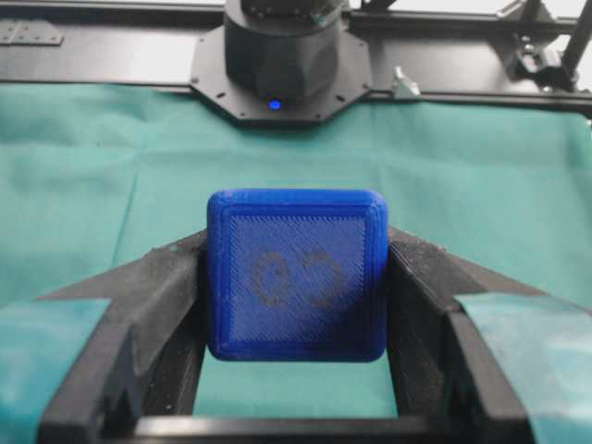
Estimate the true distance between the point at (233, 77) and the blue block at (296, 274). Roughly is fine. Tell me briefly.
Straight line: 20 in.
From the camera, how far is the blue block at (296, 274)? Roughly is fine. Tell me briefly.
Approximately 5 in.
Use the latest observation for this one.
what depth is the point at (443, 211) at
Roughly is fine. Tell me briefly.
22 in, roughly.
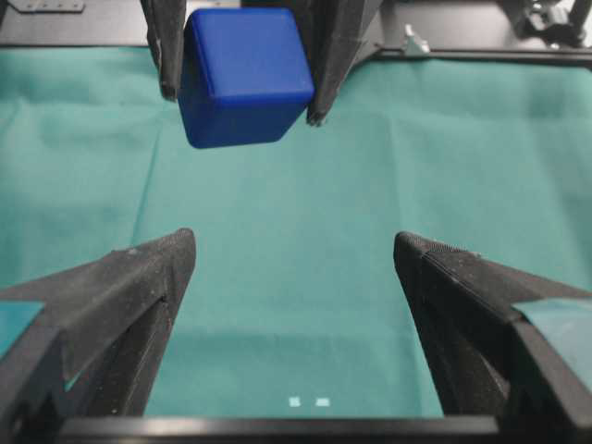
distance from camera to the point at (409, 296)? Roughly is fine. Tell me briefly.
Maybe 6 in.
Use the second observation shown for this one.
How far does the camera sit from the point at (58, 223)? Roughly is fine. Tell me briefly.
21 in, roughly.
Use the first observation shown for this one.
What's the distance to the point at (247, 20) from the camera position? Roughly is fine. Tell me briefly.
Maybe 23 in.
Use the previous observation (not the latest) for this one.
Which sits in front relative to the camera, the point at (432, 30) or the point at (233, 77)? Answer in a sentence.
The closer one is the point at (233, 77).
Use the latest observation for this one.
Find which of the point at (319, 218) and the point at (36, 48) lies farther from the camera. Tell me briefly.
The point at (36, 48), I'd say.
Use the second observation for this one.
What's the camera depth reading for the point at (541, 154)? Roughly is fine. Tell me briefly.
Maybe 23 in.
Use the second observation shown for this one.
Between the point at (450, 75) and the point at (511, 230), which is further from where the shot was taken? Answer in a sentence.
The point at (450, 75) sits farther back.
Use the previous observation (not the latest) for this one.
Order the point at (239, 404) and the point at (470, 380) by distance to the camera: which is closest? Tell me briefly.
The point at (470, 380), by the look of it.
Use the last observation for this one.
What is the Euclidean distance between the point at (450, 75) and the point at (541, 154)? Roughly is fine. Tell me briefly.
Around 5 in.
